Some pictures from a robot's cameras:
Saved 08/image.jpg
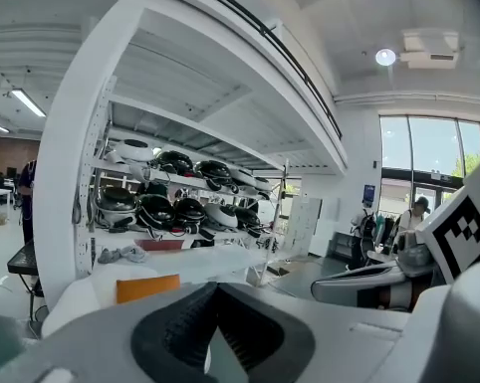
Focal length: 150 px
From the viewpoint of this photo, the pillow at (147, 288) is 0.7 m away.
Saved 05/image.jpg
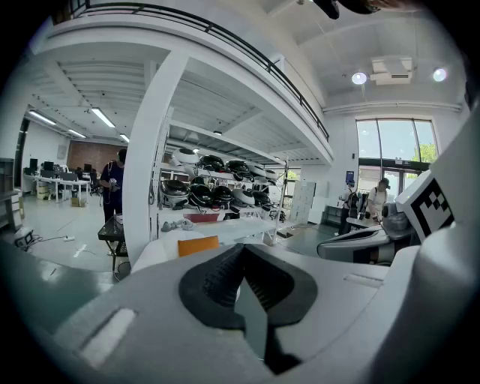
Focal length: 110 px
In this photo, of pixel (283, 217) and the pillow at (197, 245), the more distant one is pixel (283, 217).
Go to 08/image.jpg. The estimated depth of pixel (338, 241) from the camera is 3.8 m.
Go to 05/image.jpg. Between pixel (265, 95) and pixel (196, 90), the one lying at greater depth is pixel (196, 90).
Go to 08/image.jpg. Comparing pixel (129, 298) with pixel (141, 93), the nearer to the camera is pixel (129, 298).
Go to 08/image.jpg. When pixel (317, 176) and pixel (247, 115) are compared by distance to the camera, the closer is pixel (247, 115).
